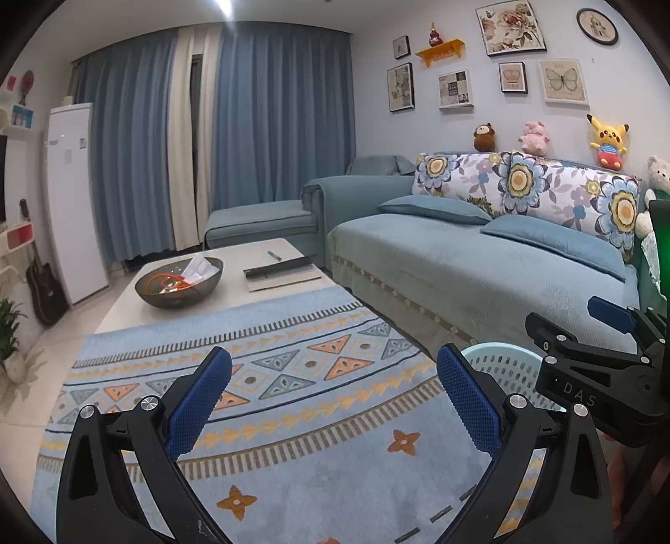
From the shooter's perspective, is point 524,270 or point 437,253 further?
point 437,253

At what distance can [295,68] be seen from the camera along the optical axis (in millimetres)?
2018

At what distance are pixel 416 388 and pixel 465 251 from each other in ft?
2.080

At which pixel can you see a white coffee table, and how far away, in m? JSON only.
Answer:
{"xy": [234, 288], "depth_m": 0.690}

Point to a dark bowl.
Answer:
(178, 282)

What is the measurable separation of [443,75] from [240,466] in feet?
7.301

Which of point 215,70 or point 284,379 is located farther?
point 215,70

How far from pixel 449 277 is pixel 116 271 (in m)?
2.861

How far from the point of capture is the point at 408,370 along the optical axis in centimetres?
37.0

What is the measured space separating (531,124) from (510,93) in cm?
30.3

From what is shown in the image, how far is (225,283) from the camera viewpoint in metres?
0.728

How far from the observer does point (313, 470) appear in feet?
0.728

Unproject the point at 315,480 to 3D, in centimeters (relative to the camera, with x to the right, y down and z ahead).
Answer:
(-2.1, 21.6, 21.0)

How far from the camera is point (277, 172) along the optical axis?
239.1 cm

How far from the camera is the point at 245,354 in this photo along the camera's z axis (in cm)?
42.1

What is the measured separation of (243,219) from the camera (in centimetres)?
161.2

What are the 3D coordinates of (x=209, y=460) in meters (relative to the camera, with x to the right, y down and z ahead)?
(-0.149, 0.218, 0.219)

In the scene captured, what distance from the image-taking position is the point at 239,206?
2258 mm

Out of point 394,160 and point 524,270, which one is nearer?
point 524,270

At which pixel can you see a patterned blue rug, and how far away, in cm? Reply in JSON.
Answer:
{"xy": [272, 377], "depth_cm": 37.0}
